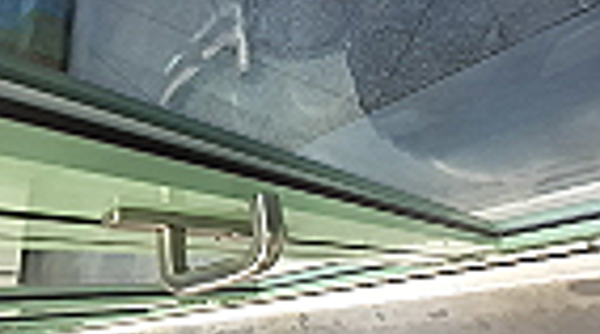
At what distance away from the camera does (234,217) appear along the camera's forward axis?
363mm

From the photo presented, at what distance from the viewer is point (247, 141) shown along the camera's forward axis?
0.330 m

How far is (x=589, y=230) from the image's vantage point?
802mm

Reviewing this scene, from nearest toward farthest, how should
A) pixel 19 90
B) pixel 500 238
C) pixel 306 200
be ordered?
pixel 19 90 → pixel 306 200 → pixel 500 238

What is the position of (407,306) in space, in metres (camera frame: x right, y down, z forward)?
(0.350, 0.456, 1.245)

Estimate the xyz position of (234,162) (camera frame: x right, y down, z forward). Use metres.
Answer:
(-0.055, -0.003, 0.323)

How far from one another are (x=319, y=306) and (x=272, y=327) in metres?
0.274

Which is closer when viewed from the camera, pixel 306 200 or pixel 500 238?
pixel 306 200

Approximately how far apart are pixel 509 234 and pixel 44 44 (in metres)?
0.927

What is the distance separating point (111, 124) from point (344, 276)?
3.976ft

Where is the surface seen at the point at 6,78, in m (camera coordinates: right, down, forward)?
(-0.158, -0.048, 0.203)

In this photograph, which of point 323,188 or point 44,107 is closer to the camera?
point 44,107

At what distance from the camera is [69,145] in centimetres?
21.9

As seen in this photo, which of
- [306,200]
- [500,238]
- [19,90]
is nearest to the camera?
[19,90]

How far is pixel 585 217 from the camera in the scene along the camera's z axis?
0.816 m

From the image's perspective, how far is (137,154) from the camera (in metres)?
0.251

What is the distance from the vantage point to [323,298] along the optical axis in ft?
4.823

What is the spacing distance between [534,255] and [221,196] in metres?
1.036

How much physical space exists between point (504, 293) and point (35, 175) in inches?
46.14

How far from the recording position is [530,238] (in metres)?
0.852

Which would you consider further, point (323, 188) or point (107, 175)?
point (323, 188)

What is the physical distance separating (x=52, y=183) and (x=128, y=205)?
63 mm

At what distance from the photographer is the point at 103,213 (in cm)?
30.1
